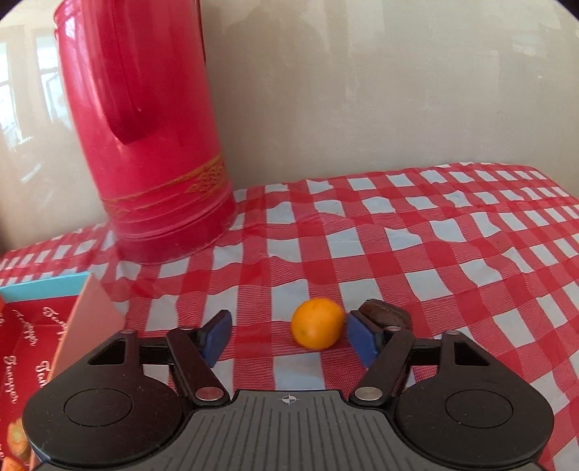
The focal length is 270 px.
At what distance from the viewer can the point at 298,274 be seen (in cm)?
21.8

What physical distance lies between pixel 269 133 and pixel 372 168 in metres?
0.16

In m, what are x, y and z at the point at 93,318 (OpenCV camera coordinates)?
(-0.135, 0.047, 0.147)

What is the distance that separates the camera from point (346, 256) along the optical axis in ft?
0.75

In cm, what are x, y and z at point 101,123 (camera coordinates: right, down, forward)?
(-15.3, -10.3, 16.2)

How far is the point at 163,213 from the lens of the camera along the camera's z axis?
0.23m

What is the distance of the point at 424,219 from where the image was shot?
10.13 inches

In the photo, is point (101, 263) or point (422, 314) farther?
point (101, 263)

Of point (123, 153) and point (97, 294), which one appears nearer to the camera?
point (97, 294)

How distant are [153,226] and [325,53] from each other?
0.29 metres

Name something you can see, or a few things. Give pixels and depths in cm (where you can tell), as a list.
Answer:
- tall red thermos (144, 130): 17.8 cm
- red checked tablecloth (452, 261): 20.7 cm
- dark brown fruit (385, 313): 14.9 cm
- small orange fruit (317, 328): 15.0 cm
- red box (32, 347)

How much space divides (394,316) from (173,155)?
0.21m

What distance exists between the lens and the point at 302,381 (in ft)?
0.48

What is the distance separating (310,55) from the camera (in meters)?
0.28

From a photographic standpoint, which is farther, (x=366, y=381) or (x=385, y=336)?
(x=385, y=336)

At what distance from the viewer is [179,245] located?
24.7 cm

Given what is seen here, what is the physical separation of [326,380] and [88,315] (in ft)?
0.53

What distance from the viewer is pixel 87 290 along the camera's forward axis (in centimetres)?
14.7
